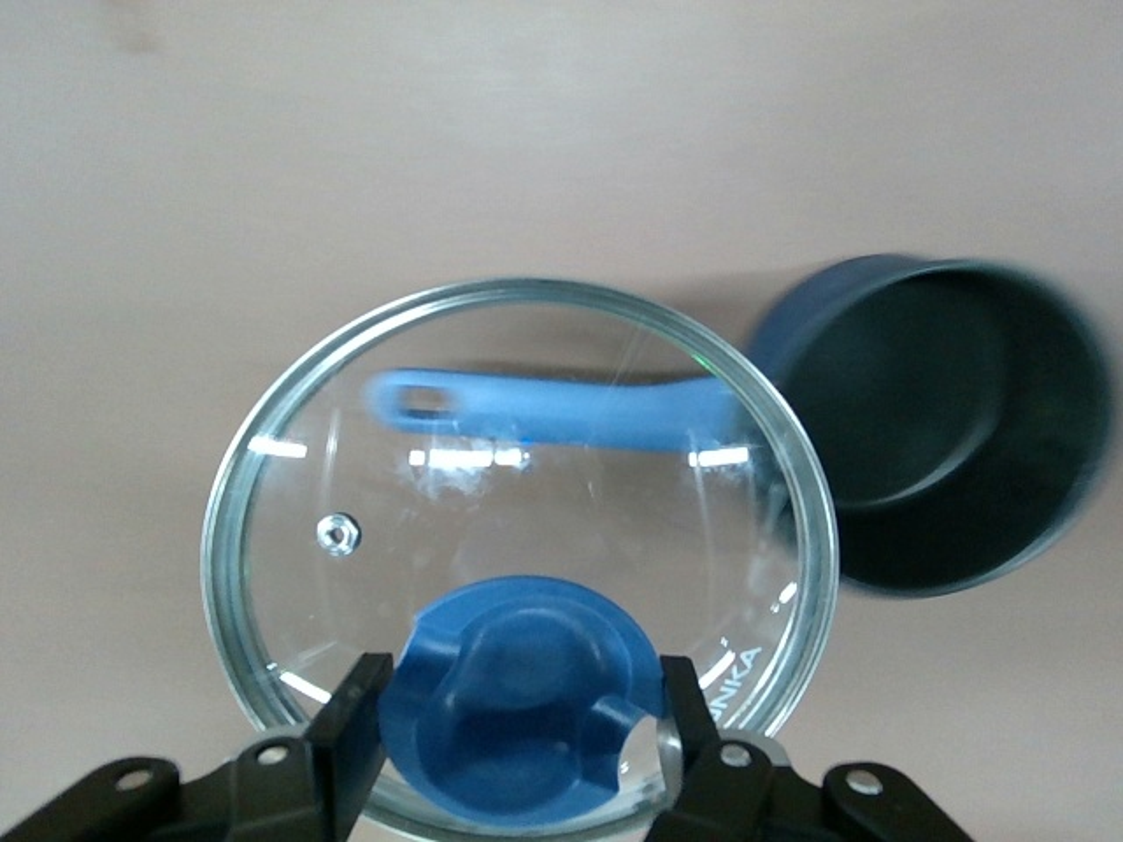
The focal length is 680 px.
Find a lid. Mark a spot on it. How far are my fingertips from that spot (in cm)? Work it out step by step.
Where the fingertips would meet: pixel (524, 685), depth ~ 16.4 cm
Lid: pixel (485, 430), depth ~ 31.3 cm
Ahead = object depth - fingertip depth = 31.3 - 16.4 = 14.9 cm
Right of the fingertips ~ -2.7 cm
Down from the fingertips ~ -6.1 cm
Total distance = sqrt(ahead**2 + right**2 + down**2) = sqrt(14.9**2 + (-2.7)**2 + (-6.1)**2) = 16.3 cm
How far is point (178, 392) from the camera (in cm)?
40.1
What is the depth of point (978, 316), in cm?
34.8
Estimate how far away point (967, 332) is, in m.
0.356
